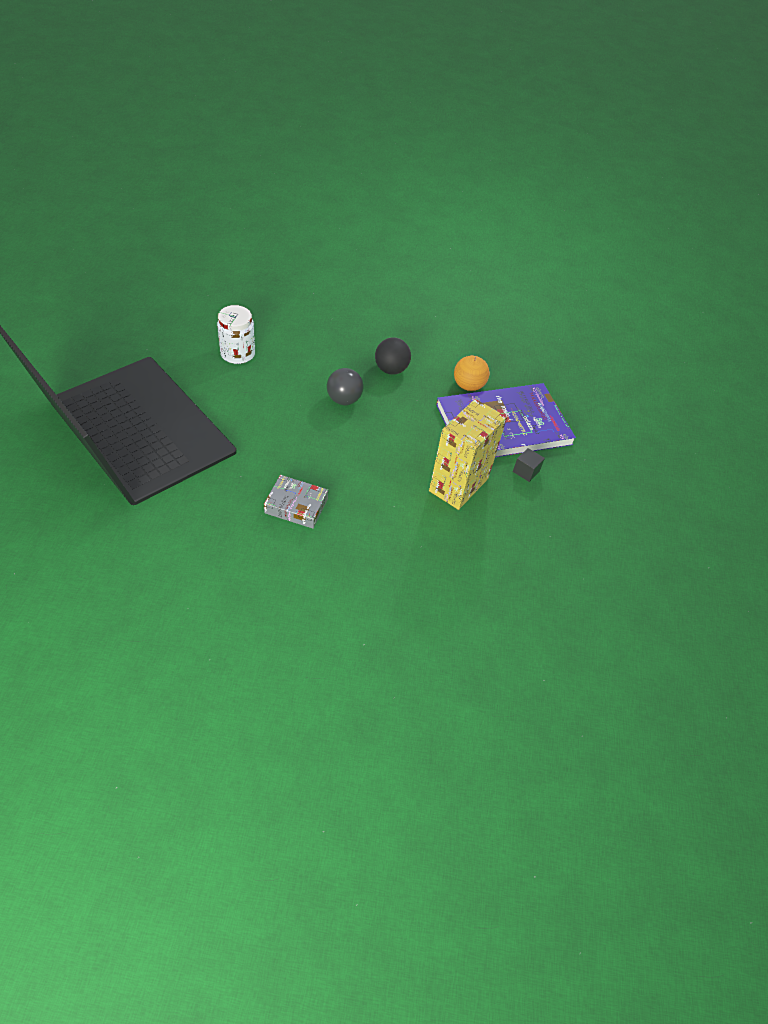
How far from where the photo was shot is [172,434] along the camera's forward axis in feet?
4.474

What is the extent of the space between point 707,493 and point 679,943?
0.787 m

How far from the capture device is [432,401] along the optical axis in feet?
4.914

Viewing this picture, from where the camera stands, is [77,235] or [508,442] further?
[77,235]

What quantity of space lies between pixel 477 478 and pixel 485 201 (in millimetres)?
1035

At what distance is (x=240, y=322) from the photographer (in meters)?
1.442

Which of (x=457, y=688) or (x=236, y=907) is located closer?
(x=236, y=907)

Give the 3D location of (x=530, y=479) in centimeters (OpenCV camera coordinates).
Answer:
(27.2, -6.0, 138.1)

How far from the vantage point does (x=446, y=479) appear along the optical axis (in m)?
1.299

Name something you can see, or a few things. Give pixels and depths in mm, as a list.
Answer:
- book [524, 415]: 1467 mm
- laptop [137, 426]: 1367 mm

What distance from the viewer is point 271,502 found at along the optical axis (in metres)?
1.268

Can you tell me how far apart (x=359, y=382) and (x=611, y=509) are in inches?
20.78

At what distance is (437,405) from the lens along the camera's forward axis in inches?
58.68

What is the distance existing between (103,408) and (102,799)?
2.360ft

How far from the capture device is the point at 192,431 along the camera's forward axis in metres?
1.373

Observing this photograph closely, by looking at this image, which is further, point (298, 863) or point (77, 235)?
point (77, 235)

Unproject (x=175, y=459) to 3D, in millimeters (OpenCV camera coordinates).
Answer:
(-372, -94, 1328)

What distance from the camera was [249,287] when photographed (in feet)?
5.489
